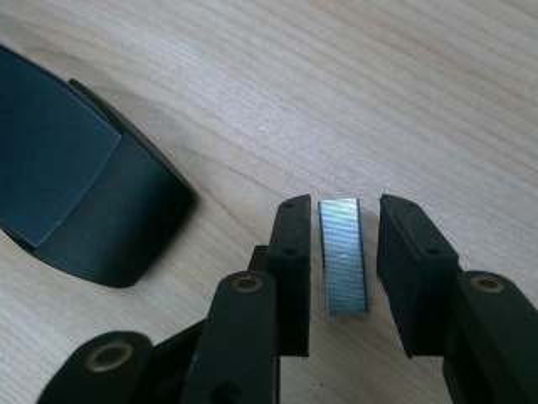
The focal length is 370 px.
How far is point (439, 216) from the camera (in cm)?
12.0
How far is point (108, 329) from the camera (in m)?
0.121
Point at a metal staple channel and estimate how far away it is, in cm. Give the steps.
Location: (338, 211)
Opposite edges: (322, 258), (361, 255)
Span in pixels = sqrt((361 - 322)^2 + (258 - 255)^2) = 39 px
Physical span: about 1.0 cm
Distance from the camera = focal length * physical span / span in pixels = 370 * 1.0 / 39 = 9.5 cm
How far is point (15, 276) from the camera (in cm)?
12.6
